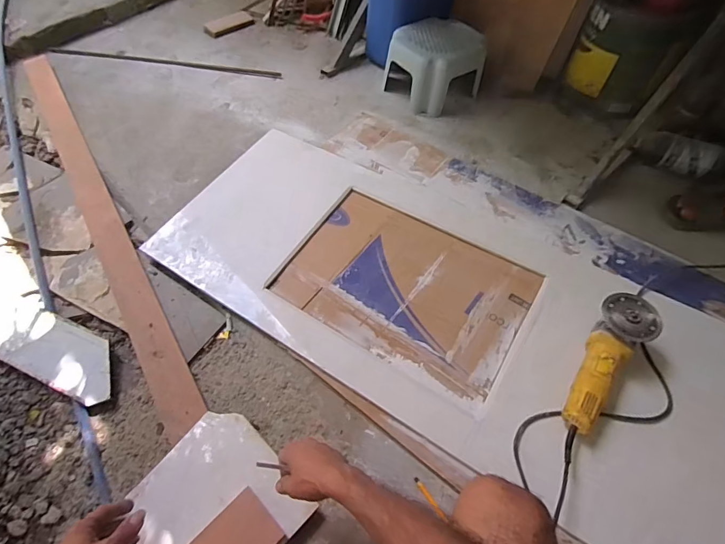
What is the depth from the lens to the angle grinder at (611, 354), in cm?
81.8
